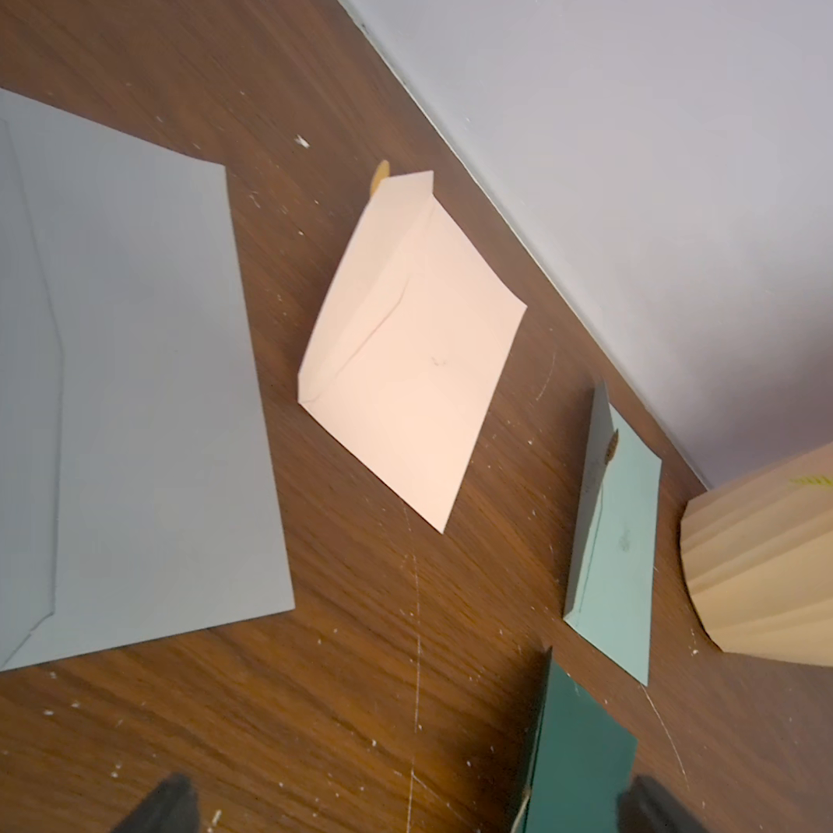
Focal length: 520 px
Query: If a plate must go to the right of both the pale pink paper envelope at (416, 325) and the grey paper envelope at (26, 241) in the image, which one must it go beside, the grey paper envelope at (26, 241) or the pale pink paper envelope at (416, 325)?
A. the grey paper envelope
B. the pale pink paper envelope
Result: B. the pale pink paper envelope
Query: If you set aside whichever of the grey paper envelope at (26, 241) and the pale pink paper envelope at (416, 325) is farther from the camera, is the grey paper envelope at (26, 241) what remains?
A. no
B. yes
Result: B. yes
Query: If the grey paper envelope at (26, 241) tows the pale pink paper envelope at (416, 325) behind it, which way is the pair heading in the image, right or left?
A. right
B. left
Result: B. left
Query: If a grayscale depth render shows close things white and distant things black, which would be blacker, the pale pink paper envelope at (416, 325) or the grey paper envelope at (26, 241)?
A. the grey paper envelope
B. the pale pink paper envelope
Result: B. the pale pink paper envelope
